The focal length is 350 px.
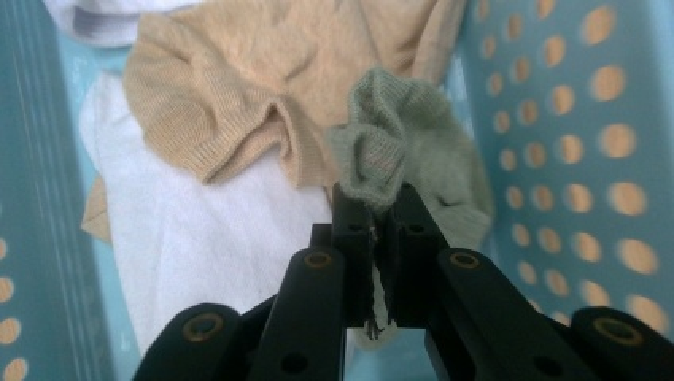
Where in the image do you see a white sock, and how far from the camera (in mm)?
(215, 238), 124 mm

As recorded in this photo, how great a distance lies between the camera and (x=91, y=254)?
0.144m

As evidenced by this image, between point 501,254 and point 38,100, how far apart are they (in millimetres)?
206

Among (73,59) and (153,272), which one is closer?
(153,272)

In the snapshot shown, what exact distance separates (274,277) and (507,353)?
9.3cm

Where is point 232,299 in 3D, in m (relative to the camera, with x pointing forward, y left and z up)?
(0.125, 0.038, -0.040)

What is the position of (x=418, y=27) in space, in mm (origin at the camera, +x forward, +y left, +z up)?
(137, -33, 65)

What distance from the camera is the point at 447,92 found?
152mm

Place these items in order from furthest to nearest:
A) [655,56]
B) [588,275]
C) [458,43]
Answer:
[458,43] → [588,275] → [655,56]

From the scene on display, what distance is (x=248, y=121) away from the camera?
12.0cm

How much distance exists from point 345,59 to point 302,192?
5.4 centimetres

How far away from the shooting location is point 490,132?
0.142m

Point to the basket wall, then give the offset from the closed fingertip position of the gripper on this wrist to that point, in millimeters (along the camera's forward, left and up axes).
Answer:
(573,126), offset (-12, -60, 25)

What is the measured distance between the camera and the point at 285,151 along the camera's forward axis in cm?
12.7

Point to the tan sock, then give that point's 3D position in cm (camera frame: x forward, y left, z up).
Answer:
[239,88], at (12.8, 3.6, 3.8)

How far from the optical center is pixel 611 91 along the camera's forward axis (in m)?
0.087

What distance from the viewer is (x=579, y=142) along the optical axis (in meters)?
0.099

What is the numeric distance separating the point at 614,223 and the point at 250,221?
0.112 m

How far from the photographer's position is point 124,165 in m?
0.127

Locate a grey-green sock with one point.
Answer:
[398,146]

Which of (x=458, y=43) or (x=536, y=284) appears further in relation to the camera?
(x=458, y=43)
